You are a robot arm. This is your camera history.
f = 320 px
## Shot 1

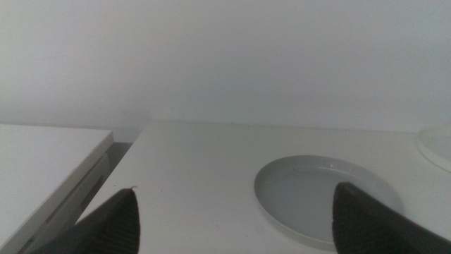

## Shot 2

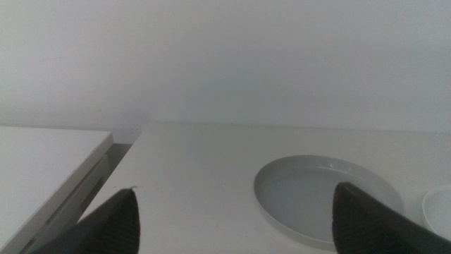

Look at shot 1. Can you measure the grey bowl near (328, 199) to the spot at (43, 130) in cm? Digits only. 52.9
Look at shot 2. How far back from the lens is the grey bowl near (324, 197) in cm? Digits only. 44.0
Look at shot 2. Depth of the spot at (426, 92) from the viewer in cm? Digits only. 60.5
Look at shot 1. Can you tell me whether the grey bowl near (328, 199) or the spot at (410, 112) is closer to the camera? grey bowl near (328, 199)
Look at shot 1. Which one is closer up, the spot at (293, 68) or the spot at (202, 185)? spot at (202, 185)
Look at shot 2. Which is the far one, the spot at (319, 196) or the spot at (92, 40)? spot at (92, 40)
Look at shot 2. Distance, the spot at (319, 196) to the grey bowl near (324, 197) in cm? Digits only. 0.8
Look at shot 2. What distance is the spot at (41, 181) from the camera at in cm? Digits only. 46.3
